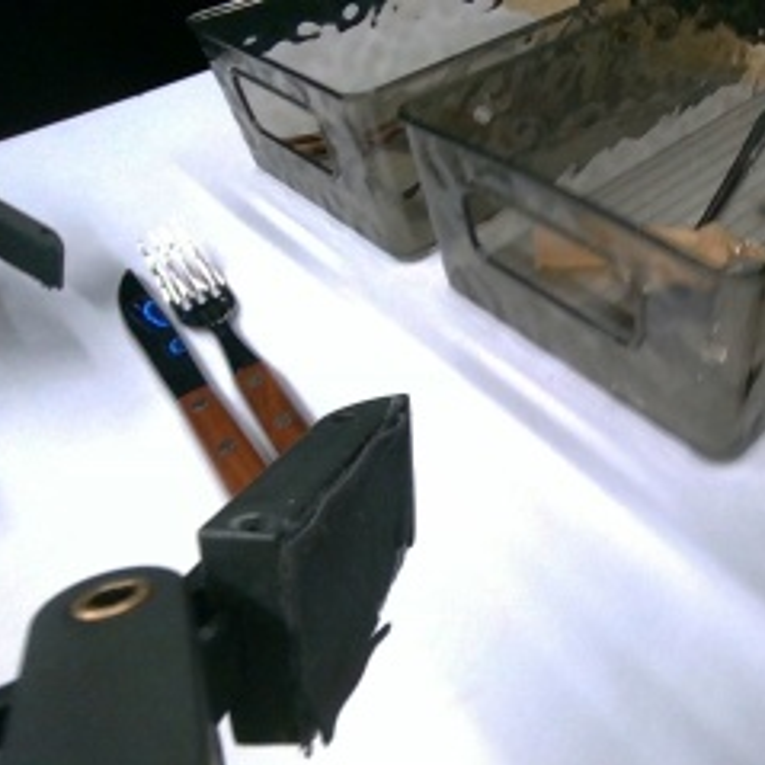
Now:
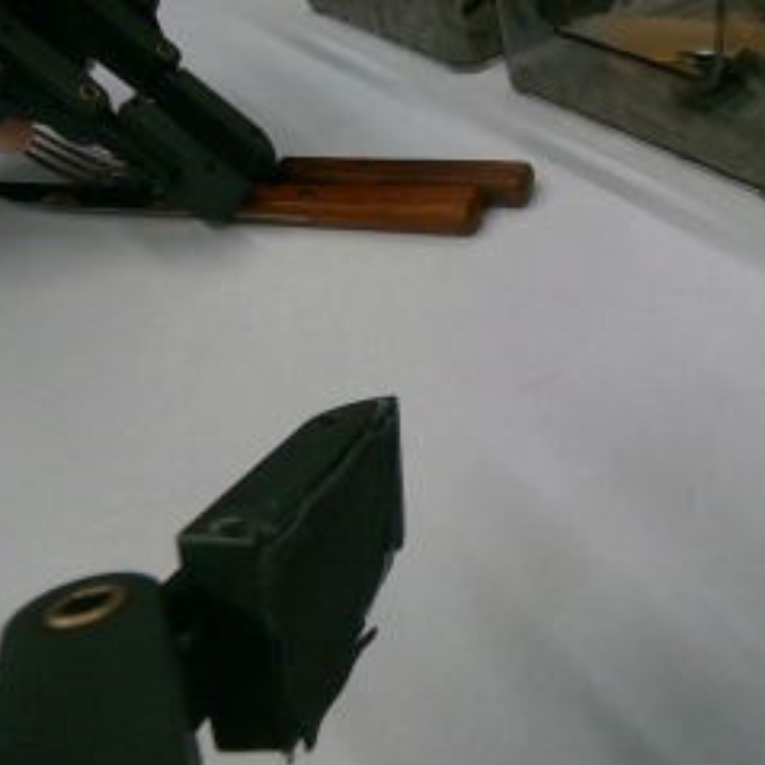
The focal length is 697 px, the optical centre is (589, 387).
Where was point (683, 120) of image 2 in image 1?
[613, 366]
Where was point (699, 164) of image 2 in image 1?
[631, 401]
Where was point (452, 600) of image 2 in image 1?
out of view
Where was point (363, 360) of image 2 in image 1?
hidden
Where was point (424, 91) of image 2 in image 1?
[362, 284]
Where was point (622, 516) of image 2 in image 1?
out of view
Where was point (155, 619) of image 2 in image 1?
on the gripper
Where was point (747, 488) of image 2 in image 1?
out of view
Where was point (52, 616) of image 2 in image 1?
on the gripper
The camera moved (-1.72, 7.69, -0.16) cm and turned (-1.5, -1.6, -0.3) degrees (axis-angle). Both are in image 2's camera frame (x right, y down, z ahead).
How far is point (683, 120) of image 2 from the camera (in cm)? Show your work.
In image 1: (613, 366)
Lens distortion: small
Corrected for the turn = (613, 366) rotated by (1.5, 1.6, 0.3) degrees = (633, 348)
Parallax in y = 348 - 120 = 228 px
Pixels from centre = 348 - 387 = -39 px
Depth = (focal length · move down - pixels from centre · move ahead) / parallax = (697 · 7.69 - (-39) · (-0.16)) / 228 = (5359.93 - 6.24) / 228 = 5353.69 / 228 = 23.5 cm
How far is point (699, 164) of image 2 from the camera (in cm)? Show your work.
In image 1: (631, 401)
Lens distortion: small
Corrected for the turn = (631, 401) rotated by (1.5, 1.6, 0.3) degrees = (651, 383)
Parallax in y = 383 - 164 = 219 px
Pixels from centre = 383 - 387 = -4 px
Depth = (focal length · move down - pixels from centre · move ahead) / parallax = (697 · 7.69 - (-4) · (-0.16)) / 219 = (5359.93 - 0.64) / 219 = 5359.29 / 219 = 24.5 cm
